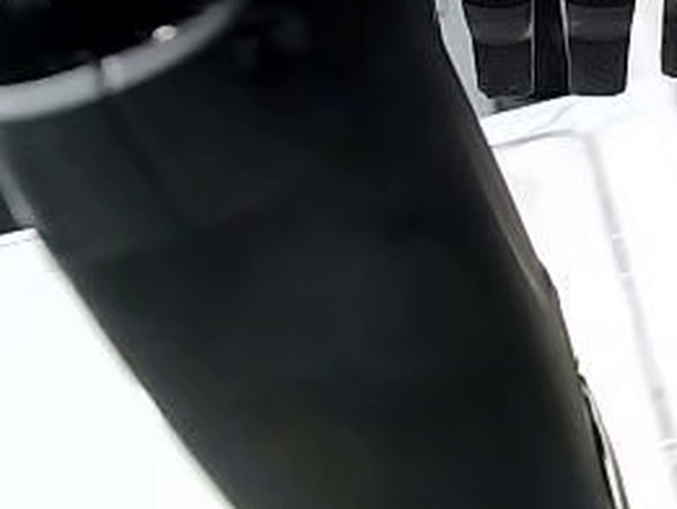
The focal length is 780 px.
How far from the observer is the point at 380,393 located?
6.8cm

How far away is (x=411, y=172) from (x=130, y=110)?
0.02 meters

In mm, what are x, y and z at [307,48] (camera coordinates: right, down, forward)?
(-2, -14, 54)

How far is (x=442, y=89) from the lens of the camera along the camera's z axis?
6.2 centimetres

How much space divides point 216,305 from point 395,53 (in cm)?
2.3

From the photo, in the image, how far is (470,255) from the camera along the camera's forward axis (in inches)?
2.55

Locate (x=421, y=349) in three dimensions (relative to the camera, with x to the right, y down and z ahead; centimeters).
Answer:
(0.7, 0.8, 6.6)

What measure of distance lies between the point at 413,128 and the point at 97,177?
0.02 meters

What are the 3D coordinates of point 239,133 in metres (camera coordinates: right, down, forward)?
(-0.007, -0.008, 0.055)

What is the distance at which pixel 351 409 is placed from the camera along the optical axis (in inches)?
2.71

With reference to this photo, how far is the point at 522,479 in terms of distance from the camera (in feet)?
0.24

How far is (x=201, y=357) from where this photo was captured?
6.7 cm

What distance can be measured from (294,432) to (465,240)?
22mm

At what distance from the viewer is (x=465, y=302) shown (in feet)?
0.21

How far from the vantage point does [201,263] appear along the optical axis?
0.06m

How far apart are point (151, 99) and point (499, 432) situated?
41mm

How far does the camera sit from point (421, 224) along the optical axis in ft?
0.20
